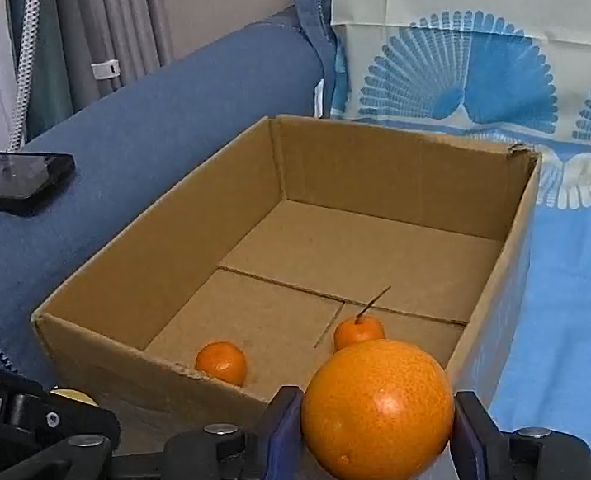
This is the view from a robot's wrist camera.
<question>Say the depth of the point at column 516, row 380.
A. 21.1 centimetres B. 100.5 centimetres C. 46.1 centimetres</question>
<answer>C</answer>
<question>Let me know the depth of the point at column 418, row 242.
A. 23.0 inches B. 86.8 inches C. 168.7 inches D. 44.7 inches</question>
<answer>A</answer>
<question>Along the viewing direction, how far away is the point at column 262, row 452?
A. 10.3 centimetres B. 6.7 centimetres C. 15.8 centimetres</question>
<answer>A</answer>
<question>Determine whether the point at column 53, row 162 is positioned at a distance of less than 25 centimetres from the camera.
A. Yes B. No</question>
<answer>B</answer>
